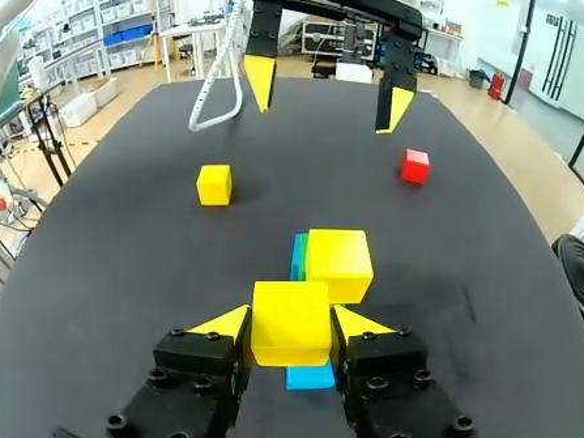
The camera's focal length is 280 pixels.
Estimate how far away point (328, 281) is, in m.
0.127
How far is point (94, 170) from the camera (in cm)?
31.5
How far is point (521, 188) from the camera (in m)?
1.640
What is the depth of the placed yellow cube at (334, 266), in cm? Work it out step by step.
Physical size ≈ 3.2 cm
Endpoints: (305, 266), (371, 266)
Apparent size = 371 - 305 = 66 px
Depth = focal length × physical size / apparent size = 280 × 3.2 / 66 = 13.6 cm
